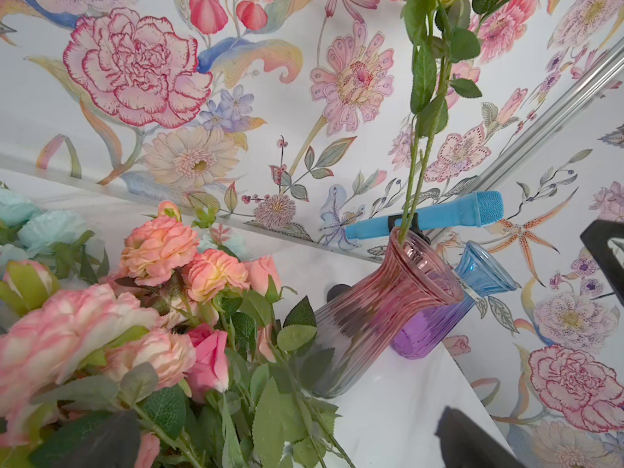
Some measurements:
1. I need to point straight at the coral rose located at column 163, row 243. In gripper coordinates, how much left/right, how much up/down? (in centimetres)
10.9 to the left, 2.6 down
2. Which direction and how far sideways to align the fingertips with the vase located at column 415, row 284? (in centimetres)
12.3 to the right
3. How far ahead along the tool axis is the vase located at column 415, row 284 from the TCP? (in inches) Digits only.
7.7
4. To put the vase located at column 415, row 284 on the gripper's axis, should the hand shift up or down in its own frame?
down
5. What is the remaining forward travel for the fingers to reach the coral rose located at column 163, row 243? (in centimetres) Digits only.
18.0
